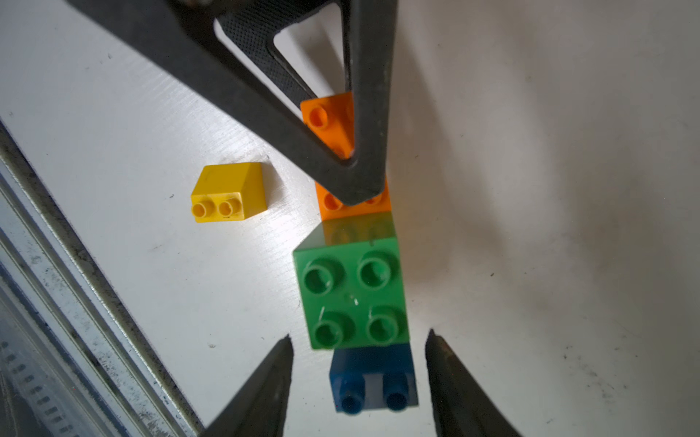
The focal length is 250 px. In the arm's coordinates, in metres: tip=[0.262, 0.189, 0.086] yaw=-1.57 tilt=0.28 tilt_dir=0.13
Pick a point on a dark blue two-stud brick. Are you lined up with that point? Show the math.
Dark blue two-stud brick: at (373, 378)
Going straight down, the gripper lands at: (354, 355)
Gap right in the picture ≈ 0.007 m
Gap up in the picture ≈ -0.003 m
Picture right, in the arm's axes = (cos(yaw), sin(yaw)) = (cos(-1.57), sin(-1.57)) = (0.001, -1.000)
Picture up, in the arm's axes = (-sin(yaw), cos(yaw)) = (1.000, 0.001)
Move = gap right × picture right + gap up × picture up = 0.007 × (0.001, -1.000) + (-0.003) × (1.000, 0.001) = (-0.003, -0.007) m
New position = tip + move = (0.262, 0.189) + (-0.003, -0.007) = (0.259, 0.182) m
Length of the move = √((-0.003)² + (-0.007)²) = 0.008 m
Lined up (within 0.02 m)? 0.008 < 0.02, so yes
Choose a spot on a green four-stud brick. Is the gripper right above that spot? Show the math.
Green four-stud brick: at (352, 295)
Going straight down, the gripper lands at: (354, 355)
Gap right in the picture ≈ -0.001 m
Gap up in the picture ≈ 0.030 m
Picture right, in the arm's axes = (cos(yaw), sin(yaw)) = (cos(-1.57), sin(-1.57)) = (0.001, -1.000)
Picture up, in the arm's axes = (-sin(yaw), cos(yaw)) = (1.000, 0.001)
Move = gap right × picture right + gap up × picture up = -0.001 × (0.001, -1.000) + 0.030 × (1.000, 0.001) = (0.030, 0.001) m
New position = tip + move = (0.262, 0.189) + (0.030, 0.001) = (0.292, 0.190) m
Length of the move = √(0.030² + 0.001²) = 0.030 m
Lined up (within 0.02 m)? 0.030 ≥ 0.02, so no
